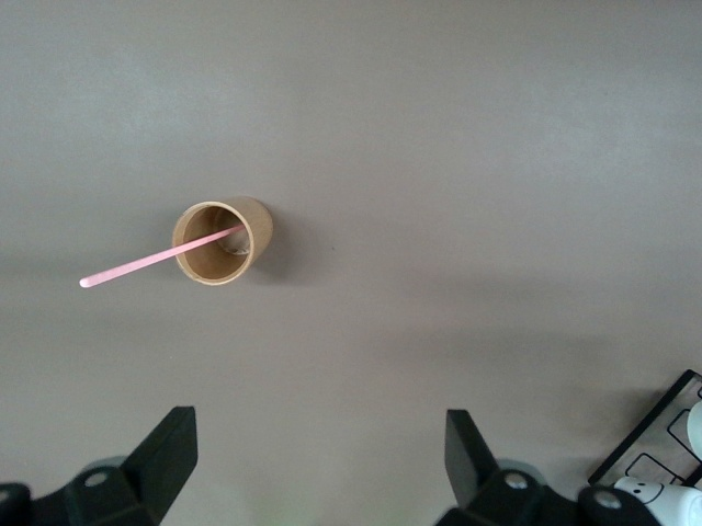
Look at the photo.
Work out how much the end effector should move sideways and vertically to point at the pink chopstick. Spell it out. Left: seven inches, then up: one inch
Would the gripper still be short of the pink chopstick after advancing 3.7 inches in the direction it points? Yes
